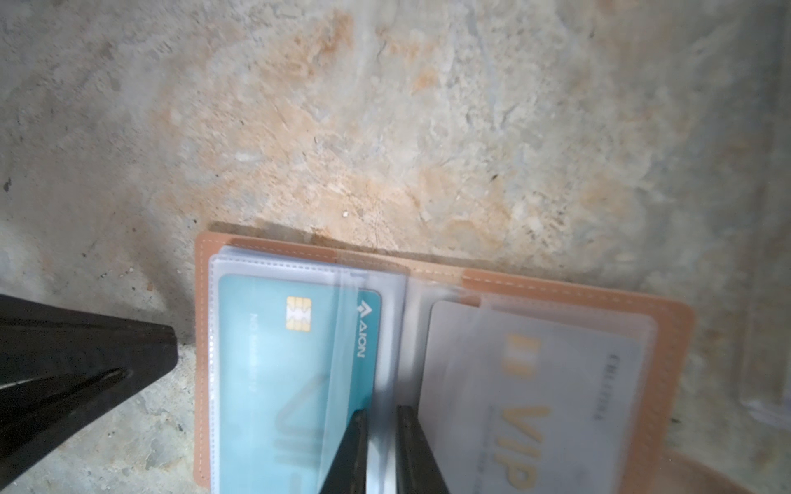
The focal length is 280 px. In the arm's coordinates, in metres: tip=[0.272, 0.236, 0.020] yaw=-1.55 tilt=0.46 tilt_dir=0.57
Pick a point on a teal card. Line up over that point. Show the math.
Teal card: at (281, 318)
Where the gripper would land: (390, 408)
Offset right in the image ≈ -0.040 m
Offset up in the image ≈ 0.029 m
Image right, in the arm's axes = (cos(yaw), sin(yaw)) = (cos(-1.55), sin(-1.55)) = (0.021, -1.000)
Image up, in the arm's axes = (-sin(yaw), cos(yaw)) = (1.000, 0.021)
Move = offset right · image right + offset up · image up = -0.040 · (0.021, -1.000) + 0.029 · (1.000, 0.021) = (0.028, 0.041) m
Goal = tip + move = (0.272, 0.236) + (0.028, 0.041) = (0.300, 0.277) m
Length of the move = √(0.028² + 0.041²) = 0.050 m
Lined up to begin with (within 0.02 m)? 0.050 ≥ 0.02, so no
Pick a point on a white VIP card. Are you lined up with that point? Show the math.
White VIP card: at (528, 392)
Where the gripper would land: (390, 408)
Offset right in the image ≈ 0.047 m
Offset up in the image ≈ 0.010 m
Image right, in the arm's axes = (cos(yaw), sin(yaw)) = (cos(-1.55), sin(-1.55)) = (0.021, -1.000)
Image up, in the arm's axes = (-sin(yaw), cos(yaw)) = (1.000, 0.021)
Move = offset right · image right + offset up · image up = 0.047 · (0.021, -1.000) + 0.010 · (1.000, 0.021) = (0.011, -0.047) m
Goal = tip + move = (0.272, 0.236) + (0.011, -0.047) = (0.283, 0.189) m
Length of the move = √(0.011² + (-0.047)²) = 0.048 m
Lined up (within 0.02 m)? 0.048 ≥ 0.02, so no
